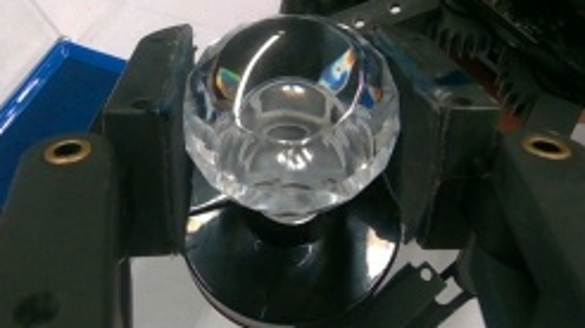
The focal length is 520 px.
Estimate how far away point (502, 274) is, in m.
0.074
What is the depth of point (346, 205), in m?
0.107
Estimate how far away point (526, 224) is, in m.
0.067
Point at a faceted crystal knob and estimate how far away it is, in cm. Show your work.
Pixel: (291, 96)
Opposite edges: (186, 120), (398, 120)
Span in the image = 398 − 186 = 212 px
True span ≈ 3.6 cm
Distance = focal length × true span ÷ span in the image = 520 × 3.6 ÷ 212 = 8.8 cm
